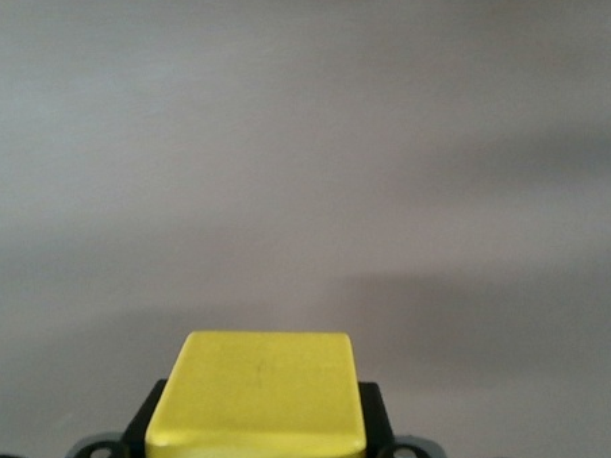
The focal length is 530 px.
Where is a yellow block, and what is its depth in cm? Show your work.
Location: (254, 438)
Edges: (146, 437), (364, 437)
Span in the image = 364 - 146 = 218 px
Physical span ≈ 4.8 cm
Distance = focal length * physical span / span in the image = 530 * 4.8 / 218 = 11.7 cm
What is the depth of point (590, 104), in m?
0.234
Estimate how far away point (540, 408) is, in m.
0.265
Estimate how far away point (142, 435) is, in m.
0.126
